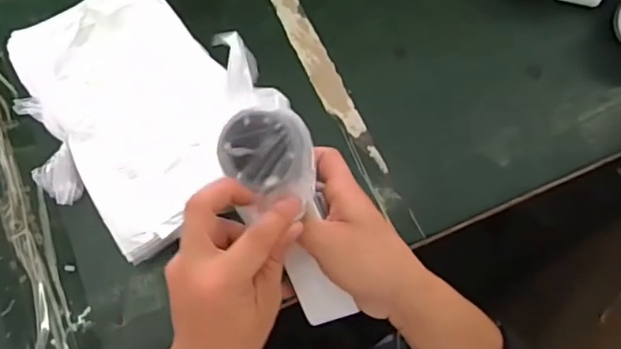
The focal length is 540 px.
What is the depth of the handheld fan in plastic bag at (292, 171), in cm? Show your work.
Edges: (232, 31), (314, 326)
Actual size ≈ 21.6 cm
Size in the image = √((314 - 232)² + (326 - 31)²) = 306 px
Distance = focal length · actual size / size in the image = 540 · 21.6 / 306 = 38.1 cm
